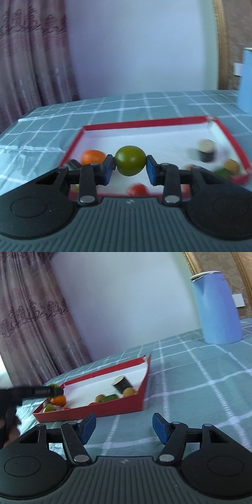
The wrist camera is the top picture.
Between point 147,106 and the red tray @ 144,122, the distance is 172 millimetres.
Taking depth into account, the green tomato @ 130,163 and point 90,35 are 1211 millimetres apart.
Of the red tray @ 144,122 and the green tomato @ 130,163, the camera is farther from the red tray.
